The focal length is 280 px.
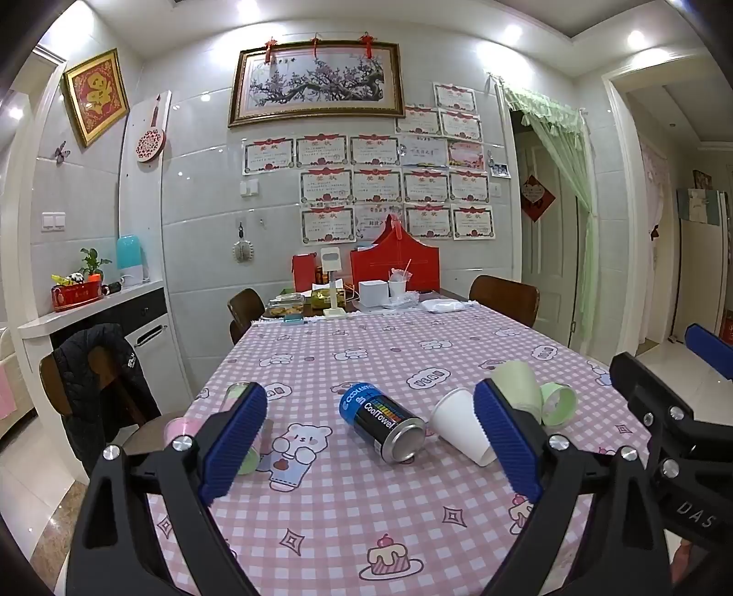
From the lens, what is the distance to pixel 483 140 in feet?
4.58

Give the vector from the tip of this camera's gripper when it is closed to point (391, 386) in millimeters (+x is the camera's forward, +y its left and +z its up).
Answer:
(360, -41, -107)

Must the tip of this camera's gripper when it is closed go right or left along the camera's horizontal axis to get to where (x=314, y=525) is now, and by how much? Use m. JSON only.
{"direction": "left", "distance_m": 0.053}

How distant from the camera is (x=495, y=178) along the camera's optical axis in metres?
1.46

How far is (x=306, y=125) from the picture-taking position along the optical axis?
1.25 meters

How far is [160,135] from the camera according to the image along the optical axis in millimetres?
1035

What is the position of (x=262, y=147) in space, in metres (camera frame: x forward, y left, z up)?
(1.241, 0.557, 0.835)

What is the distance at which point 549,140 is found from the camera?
4.638 feet

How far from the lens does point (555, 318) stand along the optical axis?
2.11 metres

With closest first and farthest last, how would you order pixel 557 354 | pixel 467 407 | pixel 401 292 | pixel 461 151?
pixel 467 407 → pixel 557 354 → pixel 401 292 → pixel 461 151

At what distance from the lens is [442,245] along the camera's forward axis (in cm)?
150.4

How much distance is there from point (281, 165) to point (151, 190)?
800mm

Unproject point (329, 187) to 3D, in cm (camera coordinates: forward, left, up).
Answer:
(134.8, 20.2, 61.2)

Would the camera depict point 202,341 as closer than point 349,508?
No

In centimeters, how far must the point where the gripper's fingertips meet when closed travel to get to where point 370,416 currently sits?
20.9

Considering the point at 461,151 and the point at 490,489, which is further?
the point at 461,151

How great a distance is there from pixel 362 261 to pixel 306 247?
1.078 feet

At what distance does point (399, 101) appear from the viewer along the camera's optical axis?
4.138ft

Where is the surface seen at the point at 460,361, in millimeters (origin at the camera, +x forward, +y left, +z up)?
(570, -195, -115)

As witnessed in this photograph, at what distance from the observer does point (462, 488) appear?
0.25m

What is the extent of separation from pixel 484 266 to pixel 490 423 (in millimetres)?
1634

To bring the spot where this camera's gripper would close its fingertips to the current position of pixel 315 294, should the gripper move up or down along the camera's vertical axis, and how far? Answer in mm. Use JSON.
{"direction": "up", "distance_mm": 82}

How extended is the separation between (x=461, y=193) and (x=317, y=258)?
87.8 centimetres

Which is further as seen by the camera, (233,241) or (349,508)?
(233,241)

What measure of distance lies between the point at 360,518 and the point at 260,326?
758mm

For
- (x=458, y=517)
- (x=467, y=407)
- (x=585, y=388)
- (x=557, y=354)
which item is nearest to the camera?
(x=458, y=517)

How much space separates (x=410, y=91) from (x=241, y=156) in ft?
3.34
